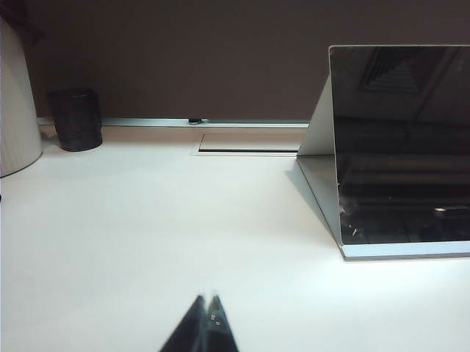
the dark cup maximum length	4.3 inches.
